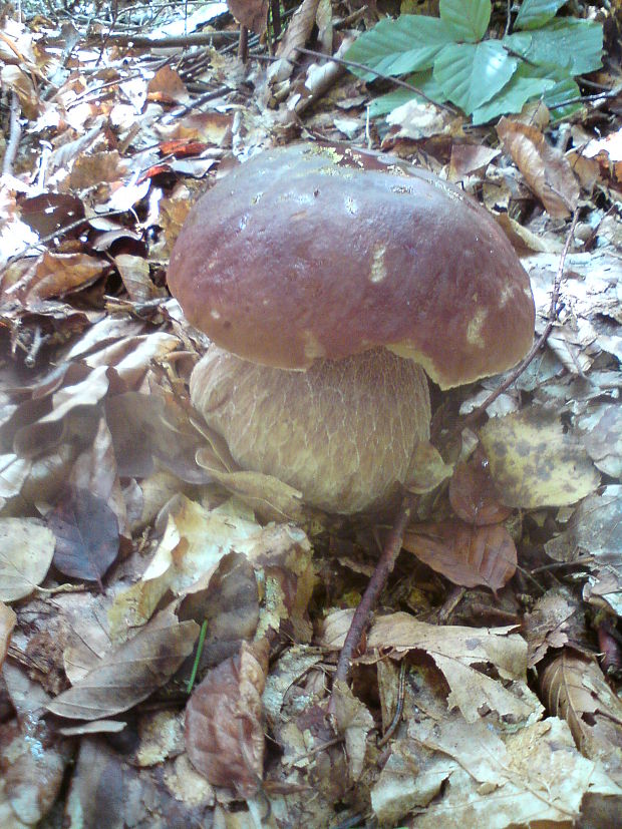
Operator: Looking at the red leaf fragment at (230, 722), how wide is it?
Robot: 2.7 cm.
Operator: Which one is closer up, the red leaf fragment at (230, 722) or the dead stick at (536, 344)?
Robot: The red leaf fragment.
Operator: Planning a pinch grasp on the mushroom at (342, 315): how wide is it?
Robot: 14.4 cm.
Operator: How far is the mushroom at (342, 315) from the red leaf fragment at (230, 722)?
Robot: 15.4 cm.
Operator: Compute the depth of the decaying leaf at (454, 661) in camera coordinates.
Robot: 30.0 cm.
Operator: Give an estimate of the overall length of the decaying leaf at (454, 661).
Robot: 8.9 cm.
